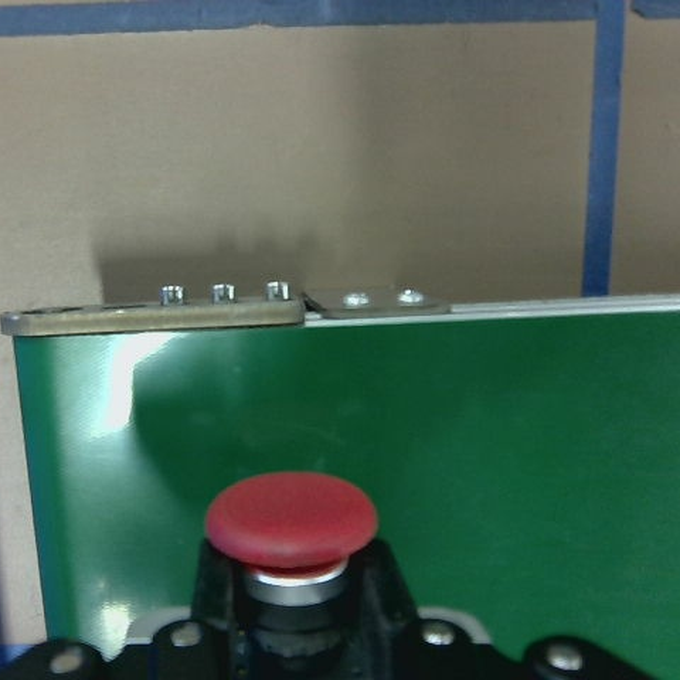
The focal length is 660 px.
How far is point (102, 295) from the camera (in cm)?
24.1
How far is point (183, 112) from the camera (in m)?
0.23
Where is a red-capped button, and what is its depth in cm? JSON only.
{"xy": [279, 520], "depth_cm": 13.6}
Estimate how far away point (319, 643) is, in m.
0.13
